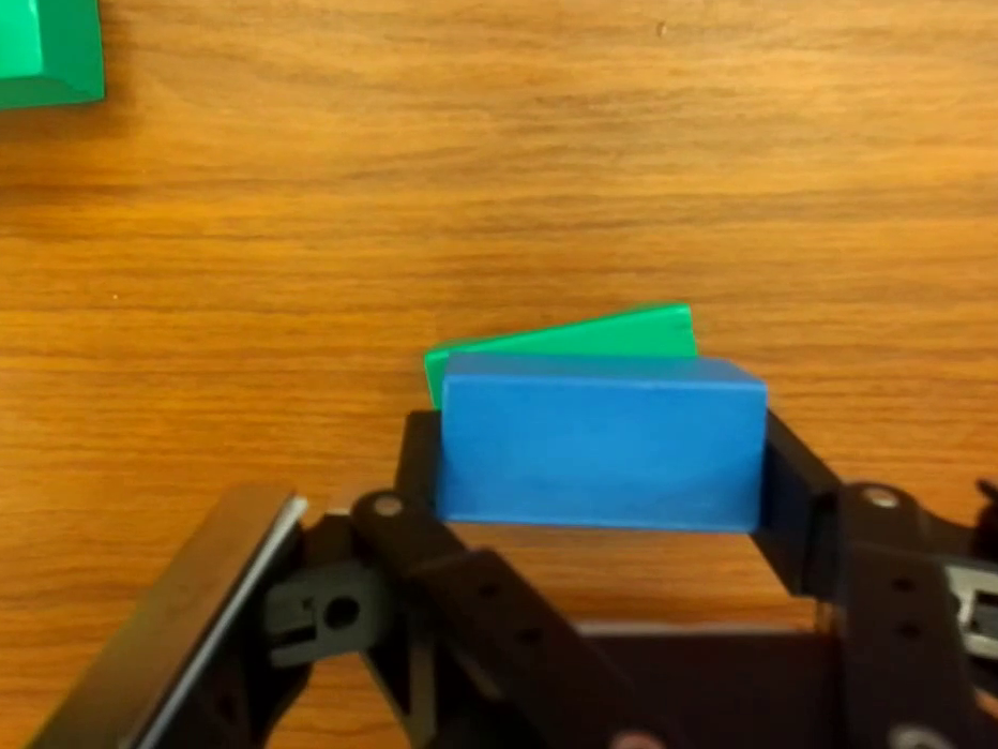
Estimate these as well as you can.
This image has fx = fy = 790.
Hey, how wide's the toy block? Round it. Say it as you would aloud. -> four centimetres
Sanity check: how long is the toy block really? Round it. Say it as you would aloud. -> six centimetres
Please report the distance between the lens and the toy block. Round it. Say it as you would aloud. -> fifteen centimetres
